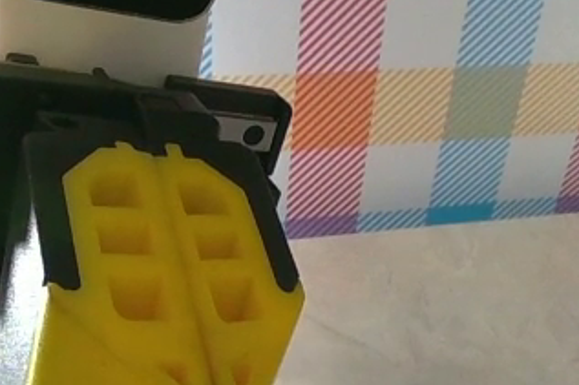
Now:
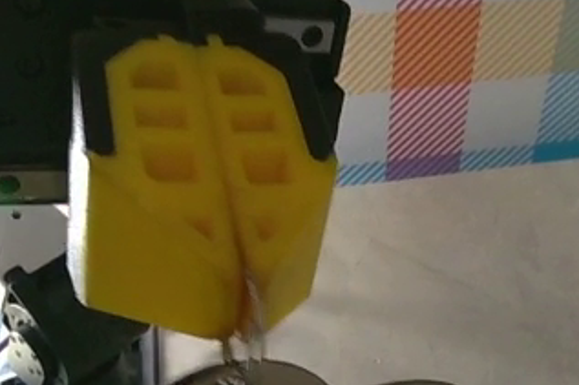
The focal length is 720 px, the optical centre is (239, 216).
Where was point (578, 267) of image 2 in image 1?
[466, 327]
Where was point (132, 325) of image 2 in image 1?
hidden
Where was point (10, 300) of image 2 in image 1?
out of view
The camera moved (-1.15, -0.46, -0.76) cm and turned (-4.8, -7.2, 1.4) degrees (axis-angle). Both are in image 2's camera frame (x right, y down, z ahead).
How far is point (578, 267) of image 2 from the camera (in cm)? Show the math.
Same point in image 1: (466, 327)
Lens distortion: small
With the camera's turn undone = (466, 327) rotated by (4.8, 7.2, -1.4) degrees = (570, 263)
Disparity in x = 570 − 578 = -8 px, too small to triangulate
Depth ≈ 62.6 cm
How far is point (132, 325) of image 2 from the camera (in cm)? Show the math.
Same point in image 1: hidden, so can't triangulate
Depth ≈ 45.2 cm
